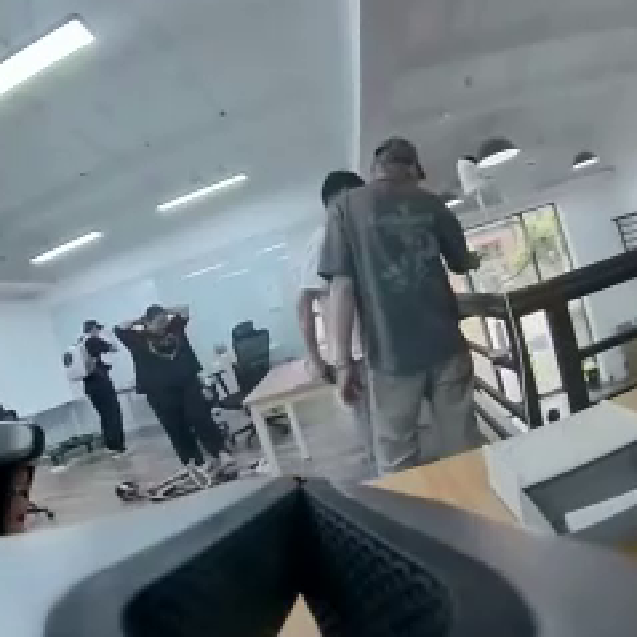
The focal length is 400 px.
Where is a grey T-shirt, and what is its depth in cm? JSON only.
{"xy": [390, 233], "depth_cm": 134.3}
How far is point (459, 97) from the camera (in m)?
5.236
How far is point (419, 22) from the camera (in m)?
3.612
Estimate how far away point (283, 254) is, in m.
5.746
